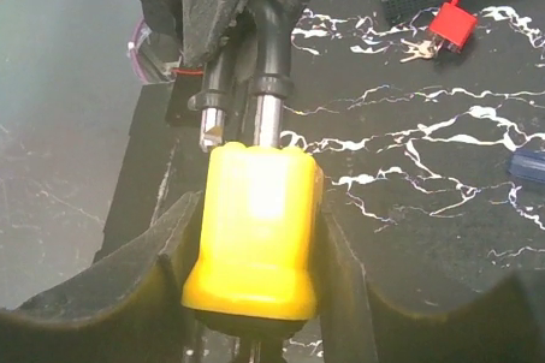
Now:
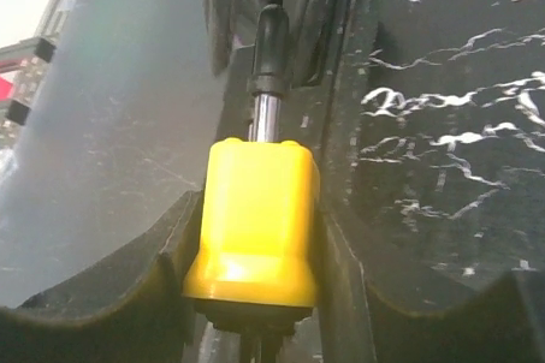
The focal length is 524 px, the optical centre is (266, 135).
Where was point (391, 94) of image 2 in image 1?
[295, 137]
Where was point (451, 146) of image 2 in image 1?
[349, 185]
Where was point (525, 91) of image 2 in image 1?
[410, 140]
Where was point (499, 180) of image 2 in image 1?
[390, 217]
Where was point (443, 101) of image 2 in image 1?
[341, 146]
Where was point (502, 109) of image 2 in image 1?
[392, 155]
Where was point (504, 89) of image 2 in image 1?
[394, 137]
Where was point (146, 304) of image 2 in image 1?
on the gripper
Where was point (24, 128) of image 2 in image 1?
out of view
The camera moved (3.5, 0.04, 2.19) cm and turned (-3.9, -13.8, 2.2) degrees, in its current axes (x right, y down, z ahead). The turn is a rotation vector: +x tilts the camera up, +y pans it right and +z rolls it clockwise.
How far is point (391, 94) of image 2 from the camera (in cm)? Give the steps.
Match in image 1: (295, 137)
Lens distortion: small
Corrected for the turn = (295, 137) rotated by (3.9, 13.8, -2.2) degrees = (425, 97)
Disparity in x = 425 - 391 = 34 px
Pixels from centre = 425 - 266 = 159 px
Depth = (focal length * move right - pixels from centre * move ahead) / disparity = (524 * 3.5 - 159 * 2.19) / 34 = (1834 - 348.21) / 34 = 1485.79 / 34 = 43.7 cm
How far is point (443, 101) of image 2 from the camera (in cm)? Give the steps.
Match in image 1: (341, 146)
Lens distortion: small
Corrected for the turn = (341, 146) rotated by (3.9, 13.8, -2.2) degrees = (477, 104)
Disparity in x = 477 - 443 = 34 px
Pixels from centre = 477 - 266 = 211 px
Depth = (focal length * move right - pixels from centre * move ahead) / disparity = (524 * 3.5 - 211 * 2.19) / 34 = (1834 - 462.09) / 34 = 1371.91 / 34 = 40.4 cm
